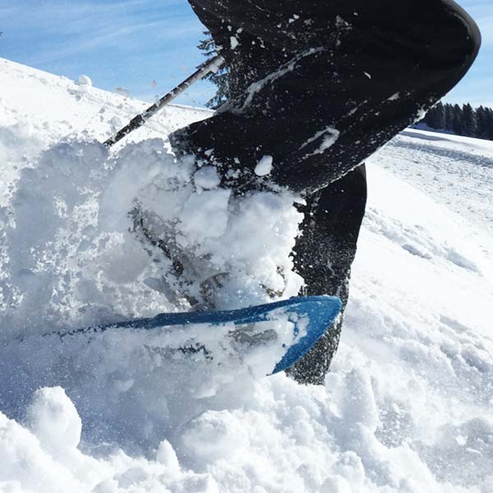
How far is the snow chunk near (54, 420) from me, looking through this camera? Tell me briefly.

The distance between the lens and the snow chunk near (54, 420) is 1.37 m.

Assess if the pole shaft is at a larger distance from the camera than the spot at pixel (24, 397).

yes

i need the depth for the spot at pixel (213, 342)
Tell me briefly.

The camera sees the spot at pixel (213, 342) at a depth of 1.62 m.

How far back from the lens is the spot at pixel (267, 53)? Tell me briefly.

The spot at pixel (267, 53) sits 1.69 m from the camera.

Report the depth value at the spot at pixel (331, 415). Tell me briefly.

From where the picture was taken, the spot at pixel (331, 415) is about 1.66 m away.

